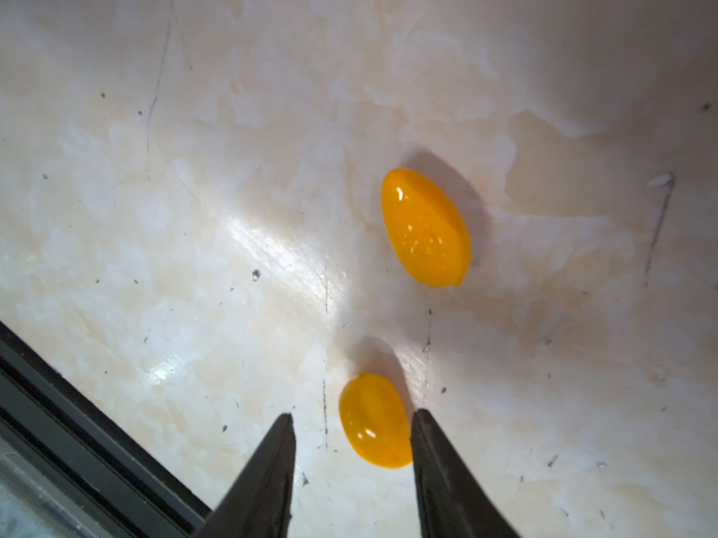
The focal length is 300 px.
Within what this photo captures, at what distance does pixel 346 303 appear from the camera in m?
0.123

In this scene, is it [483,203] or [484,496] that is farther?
[483,203]

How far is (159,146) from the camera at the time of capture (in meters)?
0.120

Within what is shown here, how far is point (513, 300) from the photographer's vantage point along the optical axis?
0.113 meters

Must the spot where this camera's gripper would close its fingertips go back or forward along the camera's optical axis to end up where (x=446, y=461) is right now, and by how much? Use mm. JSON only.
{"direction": "back", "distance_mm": 24}

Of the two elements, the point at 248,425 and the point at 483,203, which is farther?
the point at 248,425

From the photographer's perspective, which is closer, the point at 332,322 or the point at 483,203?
the point at 483,203

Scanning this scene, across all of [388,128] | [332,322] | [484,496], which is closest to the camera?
[484,496]

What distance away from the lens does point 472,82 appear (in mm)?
97

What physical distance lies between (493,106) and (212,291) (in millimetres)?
128

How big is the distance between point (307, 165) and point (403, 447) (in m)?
0.106

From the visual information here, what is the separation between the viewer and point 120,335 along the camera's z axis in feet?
0.481

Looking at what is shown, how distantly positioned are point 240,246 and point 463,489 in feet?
0.350

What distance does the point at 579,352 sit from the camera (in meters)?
0.113

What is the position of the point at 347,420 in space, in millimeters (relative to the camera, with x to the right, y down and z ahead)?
(-5, 54, 117)

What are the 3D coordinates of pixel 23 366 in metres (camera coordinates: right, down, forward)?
(-0.181, 0.049, 0.161)

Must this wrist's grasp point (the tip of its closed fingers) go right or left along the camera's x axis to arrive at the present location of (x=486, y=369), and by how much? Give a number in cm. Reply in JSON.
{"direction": "right", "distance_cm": 5.3}

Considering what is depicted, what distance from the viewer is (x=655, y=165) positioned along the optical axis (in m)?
0.095

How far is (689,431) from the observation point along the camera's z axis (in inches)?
4.50

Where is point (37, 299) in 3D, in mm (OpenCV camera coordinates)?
(-163, 14, 150)

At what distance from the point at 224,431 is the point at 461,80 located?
0.175 metres

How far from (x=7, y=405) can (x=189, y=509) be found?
11.8 centimetres

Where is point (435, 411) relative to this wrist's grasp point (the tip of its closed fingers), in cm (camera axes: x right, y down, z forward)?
(3.5, 0.9, 3.3)

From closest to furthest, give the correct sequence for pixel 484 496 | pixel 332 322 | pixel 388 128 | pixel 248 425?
pixel 484 496 → pixel 388 128 → pixel 332 322 → pixel 248 425

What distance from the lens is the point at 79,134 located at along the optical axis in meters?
0.124

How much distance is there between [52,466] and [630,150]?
31.0 centimetres

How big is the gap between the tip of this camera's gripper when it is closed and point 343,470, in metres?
0.063
